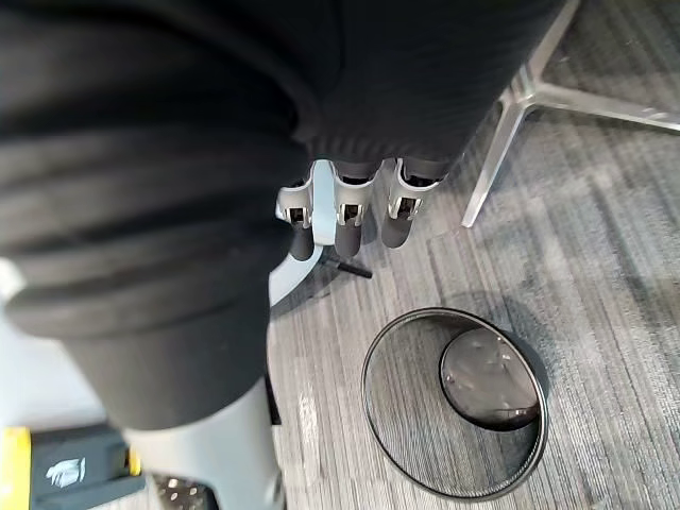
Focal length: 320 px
Between pixel column 137, row 102 and pixel column 438, row 286, the one more in the foreground is pixel column 137, row 102.
The camera is separated from pixel column 397, row 429 by 26.0 inches.
Pixel column 458, row 166 is at a depth of 25.3 inches.
Measured from the camera, pixel column 629, row 392 is 17.7 inches away.
